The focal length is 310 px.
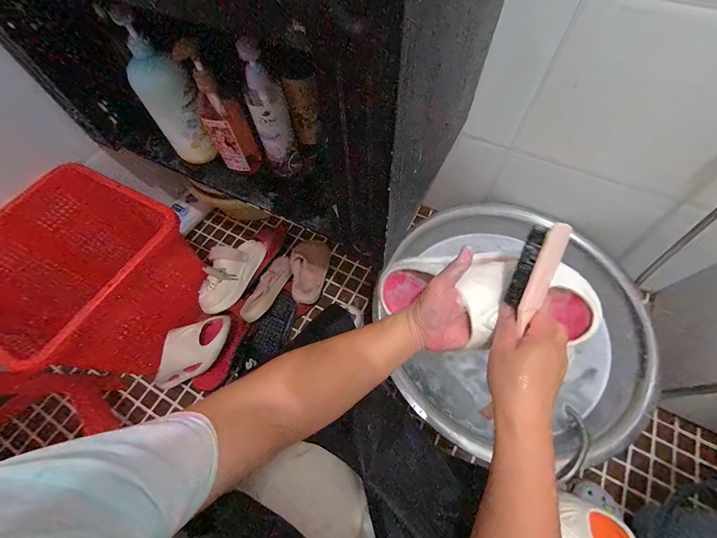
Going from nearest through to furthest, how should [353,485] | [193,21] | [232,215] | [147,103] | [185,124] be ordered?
[353,485] < [193,21] < [147,103] < [185,124] < [232,215]

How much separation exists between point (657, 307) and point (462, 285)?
75.7cm

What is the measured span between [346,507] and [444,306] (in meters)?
0.247

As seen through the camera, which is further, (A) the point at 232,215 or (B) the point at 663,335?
(A) the point at 232,215

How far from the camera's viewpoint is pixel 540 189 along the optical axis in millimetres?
758

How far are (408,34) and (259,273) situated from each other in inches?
25.81

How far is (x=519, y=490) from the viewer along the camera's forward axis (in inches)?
10.56

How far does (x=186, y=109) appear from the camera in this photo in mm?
546

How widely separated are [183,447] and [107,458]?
4.7cm

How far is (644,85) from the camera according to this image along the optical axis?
534 mm

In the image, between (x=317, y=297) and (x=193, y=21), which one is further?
(x=317, y=297)

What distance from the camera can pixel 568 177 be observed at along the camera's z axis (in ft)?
2.349

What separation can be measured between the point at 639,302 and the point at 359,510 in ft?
2.344

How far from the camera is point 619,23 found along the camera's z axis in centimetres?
48.6

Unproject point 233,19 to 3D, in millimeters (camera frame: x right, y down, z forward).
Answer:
(-173, -346, 427)

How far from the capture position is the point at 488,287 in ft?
1.172

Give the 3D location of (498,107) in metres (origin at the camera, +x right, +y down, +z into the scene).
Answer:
(0.294, -0.341, 0.649)

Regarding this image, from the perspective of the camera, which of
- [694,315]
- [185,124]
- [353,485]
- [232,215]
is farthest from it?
[232,215]

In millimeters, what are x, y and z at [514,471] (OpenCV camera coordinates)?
(139, 180, 274)

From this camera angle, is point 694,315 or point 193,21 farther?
point 694,315

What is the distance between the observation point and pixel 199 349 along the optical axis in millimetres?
673

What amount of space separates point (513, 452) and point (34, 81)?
0.558 metres

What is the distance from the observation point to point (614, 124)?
0.598m
